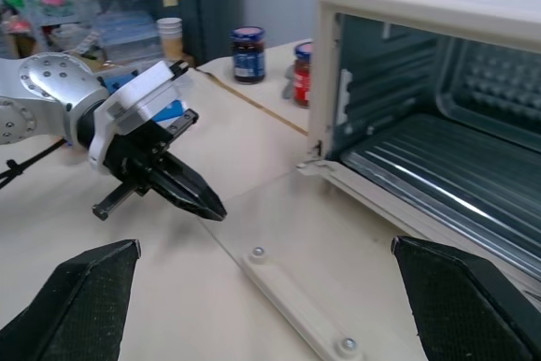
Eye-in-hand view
the container located at x=248, y=37 camera distance: 0.59 m
the container located at x=248, y=37 span across: 0.05 m
